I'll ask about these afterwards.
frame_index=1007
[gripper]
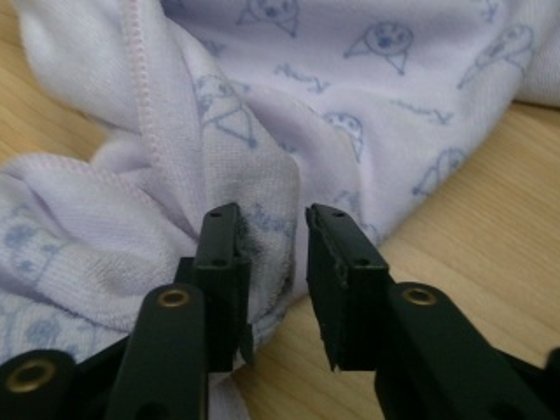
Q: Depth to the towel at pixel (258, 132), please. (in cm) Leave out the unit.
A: 11.3
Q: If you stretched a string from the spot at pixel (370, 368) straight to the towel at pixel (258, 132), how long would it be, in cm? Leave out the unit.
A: 6.9
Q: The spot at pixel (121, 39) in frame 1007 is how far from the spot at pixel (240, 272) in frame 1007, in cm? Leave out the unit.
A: 11.3
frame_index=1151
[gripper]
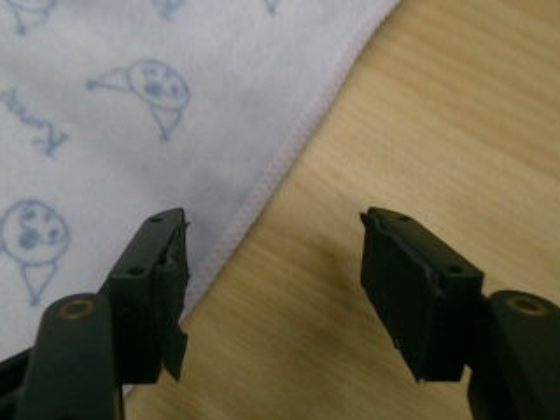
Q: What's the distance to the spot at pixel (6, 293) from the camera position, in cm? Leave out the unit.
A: 9.7
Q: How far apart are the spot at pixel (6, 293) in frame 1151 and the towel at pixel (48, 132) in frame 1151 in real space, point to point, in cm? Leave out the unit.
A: 4.8
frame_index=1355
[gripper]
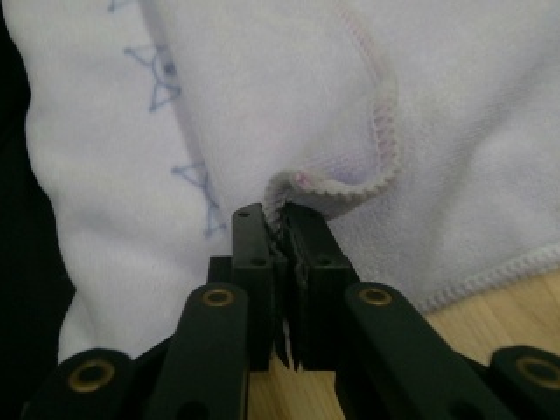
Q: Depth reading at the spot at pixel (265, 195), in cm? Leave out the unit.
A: 11.2
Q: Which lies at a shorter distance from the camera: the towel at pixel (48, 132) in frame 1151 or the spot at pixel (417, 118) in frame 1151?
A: towel at pixel (48, 132) in frame 1151
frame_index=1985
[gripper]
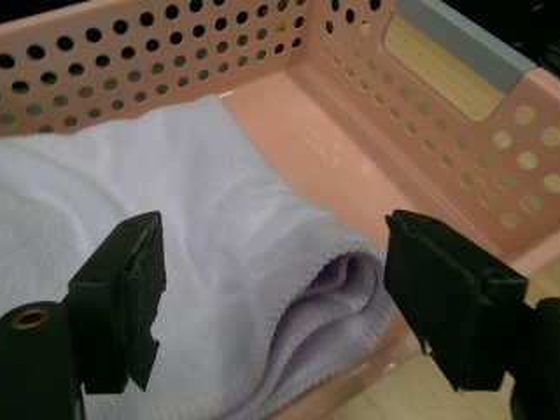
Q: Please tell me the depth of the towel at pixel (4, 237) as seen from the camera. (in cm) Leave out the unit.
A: 14.1
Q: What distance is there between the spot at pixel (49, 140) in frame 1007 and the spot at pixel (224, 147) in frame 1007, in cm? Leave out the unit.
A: 9.5
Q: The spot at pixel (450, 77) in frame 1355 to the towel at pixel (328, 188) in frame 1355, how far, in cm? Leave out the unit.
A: 6.1
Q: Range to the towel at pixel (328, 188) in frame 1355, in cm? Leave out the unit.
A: 10.2
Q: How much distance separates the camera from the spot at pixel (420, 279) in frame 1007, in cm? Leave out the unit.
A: 14.9
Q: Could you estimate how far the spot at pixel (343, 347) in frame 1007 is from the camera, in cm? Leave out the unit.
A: 7.7
